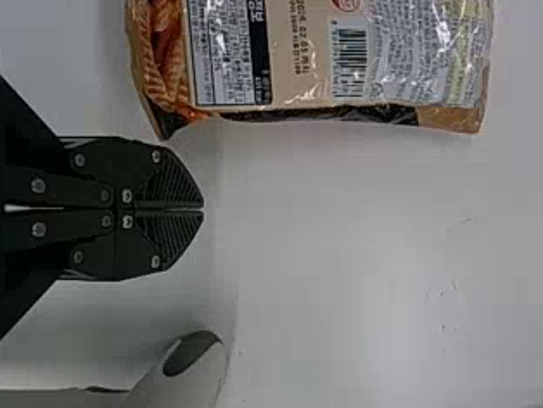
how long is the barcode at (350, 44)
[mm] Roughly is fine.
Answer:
That's around 37 mm.
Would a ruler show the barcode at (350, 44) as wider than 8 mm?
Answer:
yes
